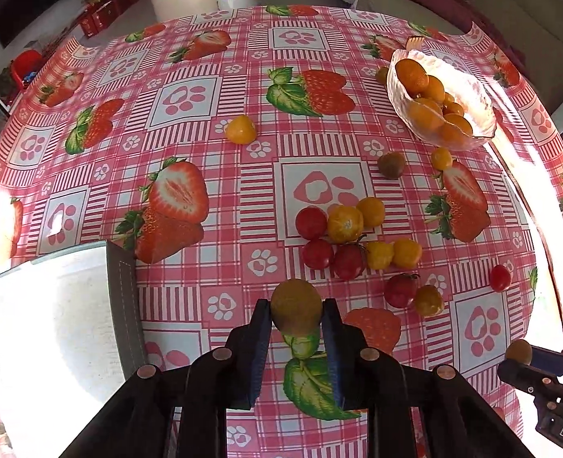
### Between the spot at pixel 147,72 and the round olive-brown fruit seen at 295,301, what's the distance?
32.8 centimetres.

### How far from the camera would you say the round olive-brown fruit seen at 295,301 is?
11.2 centimetres.

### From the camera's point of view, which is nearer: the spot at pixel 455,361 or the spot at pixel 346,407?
The spot at pixel 346,407.

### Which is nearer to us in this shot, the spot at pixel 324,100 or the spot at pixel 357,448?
The spot at pixel 357,448.

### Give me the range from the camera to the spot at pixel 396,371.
6.2 centimetres.

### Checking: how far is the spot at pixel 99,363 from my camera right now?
13.6 centimetres.

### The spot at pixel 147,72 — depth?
24.6 centimetres.

